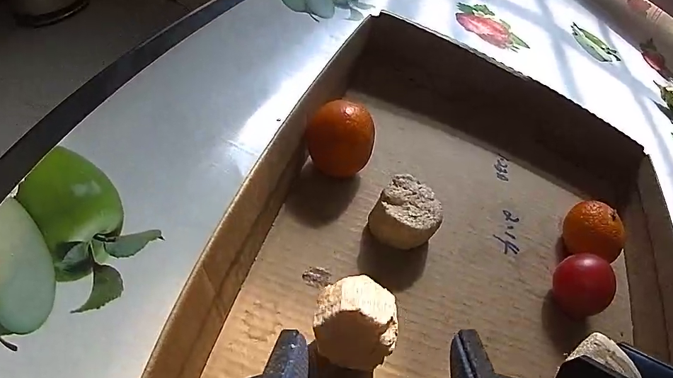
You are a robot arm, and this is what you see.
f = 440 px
[request] Jaw opening for the orange near (340, 132)?
[reply] ~2.9 cm
[request] What distance is the red tomato-like fruit near (584, 285) from the camera at?
[reply] ~17.5 cm
